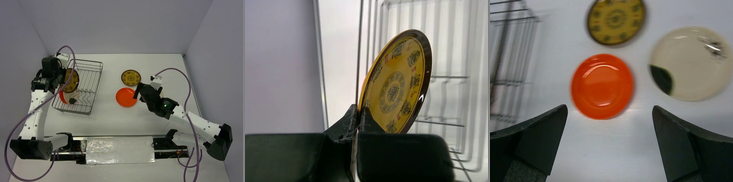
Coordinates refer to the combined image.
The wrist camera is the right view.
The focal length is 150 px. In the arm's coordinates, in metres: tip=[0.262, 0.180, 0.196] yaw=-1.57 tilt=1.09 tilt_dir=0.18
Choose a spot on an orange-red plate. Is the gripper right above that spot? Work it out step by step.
Orange-red plate: at (601, 85)
Going straight down, the gripper lands at: (640, 113)
Gap right in the picture: about -0.086 m
Gap up in the picture: about 0.065 m
Picture right, in the arm's axes = (cos(yaw), sin(yaw)) = (cos(-1.57), sin(-1.57)) = (0.001, -1.000)
Picture up, in the arm's axes = (-sin(yaw), cos(yaw)) = (1.000, 0.001)
Move = gap right * picture right + gap up * picture up = -0.086 * (0.001, -1.000) + 0.065 * (1.000, 0.001) = (0.065, 0.086) m
Goal = tip + move = (0.262, 0.180) + (0.065, 0.086) = (0.327, 0.266) m
Distance to move = sqrt(0.065^2 + 0.086^2) = 0.108 m
Lined up (within 0.02 m)? 0.108 >= 0.02, so no
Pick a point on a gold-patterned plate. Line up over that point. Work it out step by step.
Gold-patterned plate: at (616, 16)
Going straight down, the gripper lands at: (640, 113)
Gap right in the picture: about -0.051 m
Gap up in the picture: about 0.239 m
Picture right, in the arm's axes = (cos(yaw), sin(yaw)) = (cos(-1.57), sin(-1.57)) = (0.001, -1.000)
Picture up, in the arm's axes = (-sin(yaw), cos(yaw)) = (1.000, 0.001)
Move = gap right * picture right + gap up * picture up = -0.051 * (0.001, -1.000) + 0.239 * (1.000, 0.001) = (0.239, 0.051) m
Goal = tip + move = (0.262, 0.180) + (0.239, 0.051) = (0.501, 0.231) m
Distance to move = sqrt(0.239^2 + 0.051^2) = 0.244 m
Lined up before the move (within 0.02 m)? 0.244 >= 0.02, so no
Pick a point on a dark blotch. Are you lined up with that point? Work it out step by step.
Dark blotch: at (662, 80)
Going straight down, the gripper lands at: (640, 113)
Gap right in the picture: about 0.049 m
Gap up in the picture: about 0.069 m
Picture right, in the arm's axes = (cos(yaw), sin(yaw)) = (cos(-1.57), sin(-1.57)) = (0.001, -1.000)
Picture up, in the arm's axes = (-sin(yaw), cos(yaw)) = (1.000, 0.001)
Move = gap right * picture right + gap up * picture up = 0.049 * (0.001, -1.000) + 0.069 * (1.000, 0.001) = (0.069, -0.049) m
Goal = tip + move = (0.262, 0.180) + (0.069, -0.049) = (0.331, 0.131) m
Distance to move = sqrt(0.069^2 + (-0.049)^2) = 0.085 m
Lined up (within 0.02 m)? 0.085 >= 0.02, so no
